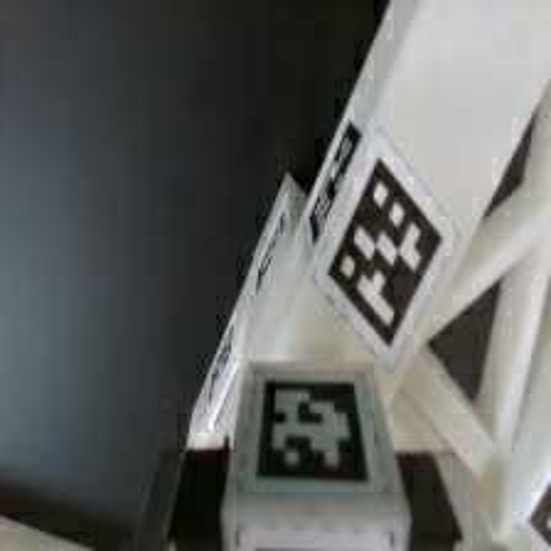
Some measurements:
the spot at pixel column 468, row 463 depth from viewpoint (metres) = 0.115
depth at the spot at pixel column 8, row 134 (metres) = 0.187
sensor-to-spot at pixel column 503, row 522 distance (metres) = 0.110
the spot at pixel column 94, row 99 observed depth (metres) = 0.185
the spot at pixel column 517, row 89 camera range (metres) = 0.087
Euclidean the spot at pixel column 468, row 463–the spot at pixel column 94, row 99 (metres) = 0.177
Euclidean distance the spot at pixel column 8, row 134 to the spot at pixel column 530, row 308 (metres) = 0.219
